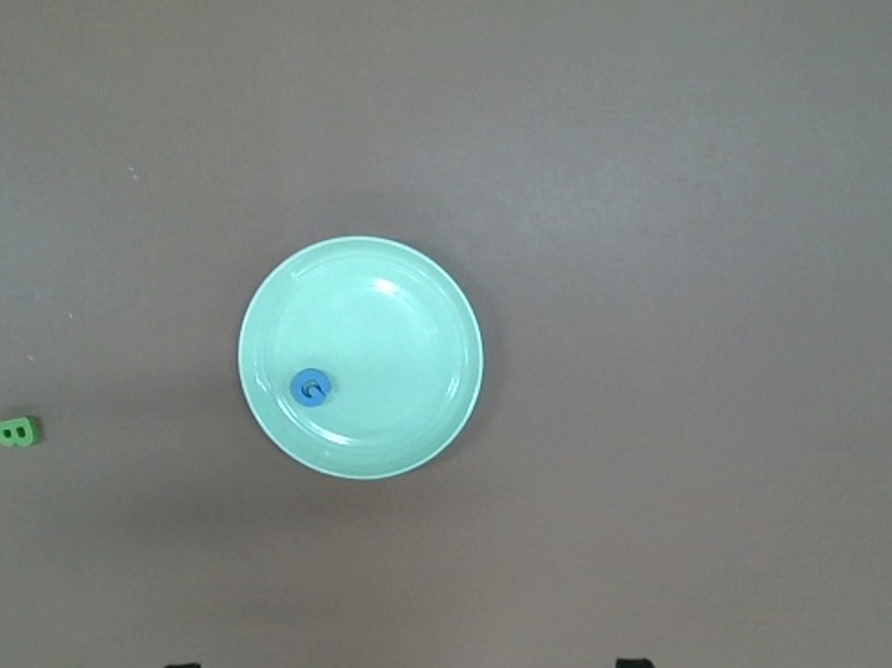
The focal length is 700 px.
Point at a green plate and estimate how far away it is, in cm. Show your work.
Position in the image: (362, 347)
Opposite edges: (274, 271), (447, 444)
Apparent span = √((447 − 274)² + (444 − 271)²) = 245 px
Physical span ≈ 19.8 cm
Depth = focal length × physical span / apparent span = 700 × 19.8 / 245 = 56.6 cm
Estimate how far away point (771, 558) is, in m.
0.634
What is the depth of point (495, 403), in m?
0.602
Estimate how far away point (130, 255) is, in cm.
57.1
